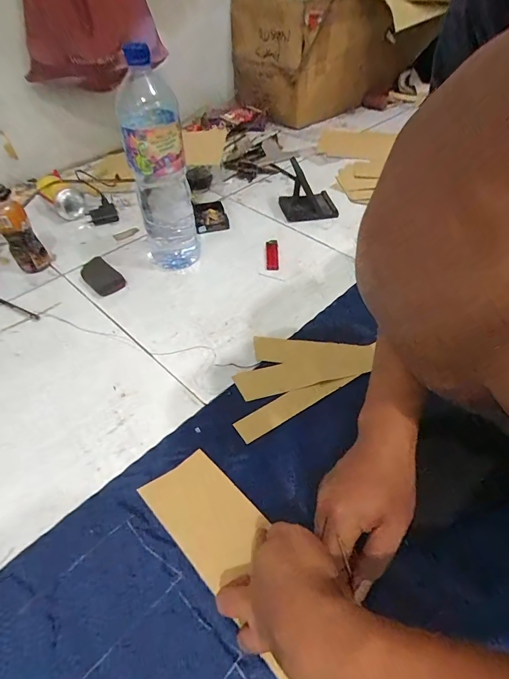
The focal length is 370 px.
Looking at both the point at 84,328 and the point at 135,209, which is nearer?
the point at 84,328

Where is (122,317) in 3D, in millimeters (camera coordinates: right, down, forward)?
(-211, -35, 597)

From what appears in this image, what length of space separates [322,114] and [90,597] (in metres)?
1.372

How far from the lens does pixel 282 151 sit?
1.036 meters

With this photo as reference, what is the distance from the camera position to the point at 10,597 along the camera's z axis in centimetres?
34.7

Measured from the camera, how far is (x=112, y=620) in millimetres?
333

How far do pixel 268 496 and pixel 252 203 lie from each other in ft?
2.169

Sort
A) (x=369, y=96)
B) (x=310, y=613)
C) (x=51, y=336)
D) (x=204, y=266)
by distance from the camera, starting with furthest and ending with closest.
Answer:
1. (x=369, y=96)
2. (x=204, y=266)
3. (x=51, y=336)
4. (x=310, y=613)

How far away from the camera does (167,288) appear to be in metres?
0.649

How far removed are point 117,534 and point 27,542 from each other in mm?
91

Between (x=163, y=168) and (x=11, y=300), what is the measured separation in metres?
0.340

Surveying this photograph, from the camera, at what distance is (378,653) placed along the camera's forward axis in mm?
175

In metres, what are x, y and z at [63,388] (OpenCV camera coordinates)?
(-0.260, 0.066, 0.508)

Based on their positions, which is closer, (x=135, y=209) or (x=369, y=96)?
(x=135, y=209)

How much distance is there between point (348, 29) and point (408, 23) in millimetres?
159

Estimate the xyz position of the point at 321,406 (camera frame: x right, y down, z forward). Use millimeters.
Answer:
(85, 85, 479)

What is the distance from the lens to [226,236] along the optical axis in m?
0.763

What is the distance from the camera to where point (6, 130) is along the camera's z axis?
0.861 metres

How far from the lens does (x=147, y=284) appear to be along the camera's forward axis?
65.7 centimetres

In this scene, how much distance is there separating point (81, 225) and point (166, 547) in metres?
0.685

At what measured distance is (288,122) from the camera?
3.880 feet

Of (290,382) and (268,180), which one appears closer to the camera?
(290,382)

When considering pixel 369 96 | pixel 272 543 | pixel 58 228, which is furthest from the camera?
pixel 369 96
